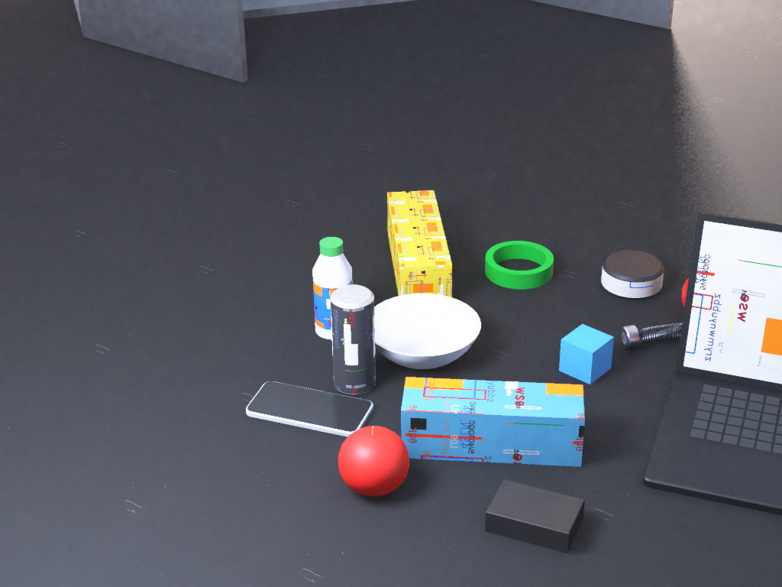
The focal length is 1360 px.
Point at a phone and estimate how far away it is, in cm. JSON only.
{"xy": [309, 408], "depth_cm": 165.7}
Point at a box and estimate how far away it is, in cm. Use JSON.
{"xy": [534, 516], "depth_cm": 145.2}
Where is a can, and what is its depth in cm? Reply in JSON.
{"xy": [353, 339], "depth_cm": 164.5}
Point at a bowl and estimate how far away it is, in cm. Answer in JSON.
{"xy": [424, 329], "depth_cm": 180.5}
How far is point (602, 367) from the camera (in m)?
1.72
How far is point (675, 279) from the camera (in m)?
1.93
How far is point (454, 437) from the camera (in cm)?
156.2
